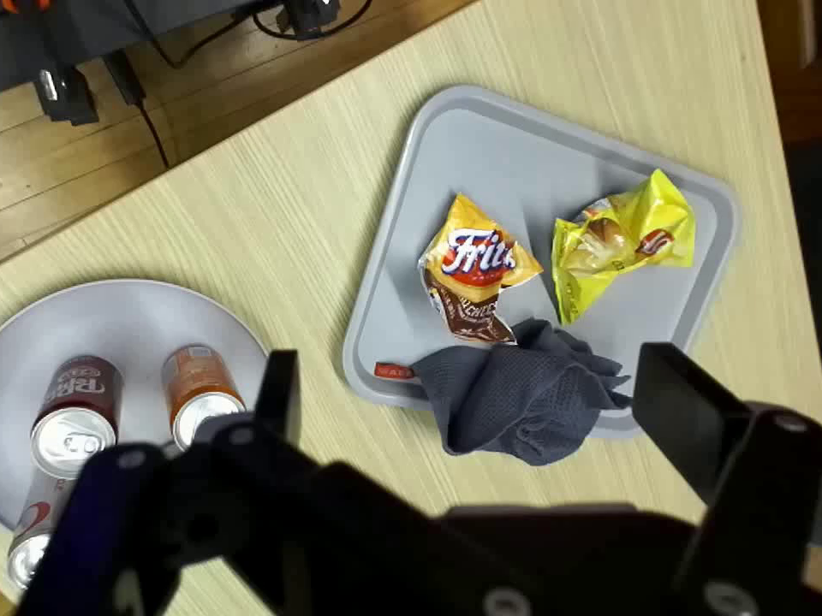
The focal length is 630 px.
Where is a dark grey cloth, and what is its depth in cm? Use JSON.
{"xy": [521, 396], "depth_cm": 59.9}
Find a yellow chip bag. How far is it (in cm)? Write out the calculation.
Pixel: (632, 232)
Edge pixels: (553, 275), (690, 209)
Apparent span = sqrt((690 - 553)^2 + (275 - 209)^2) = 152 px
Real span: about 14.5 cm
Distance = focal length * real span / apparent span = 630 * 14.5 / 152 = 60.1 cm
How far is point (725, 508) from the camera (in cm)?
8.9
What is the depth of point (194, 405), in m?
0.45
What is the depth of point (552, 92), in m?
0.59
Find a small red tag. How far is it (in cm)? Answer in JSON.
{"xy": [389, 370], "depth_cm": 62.1}
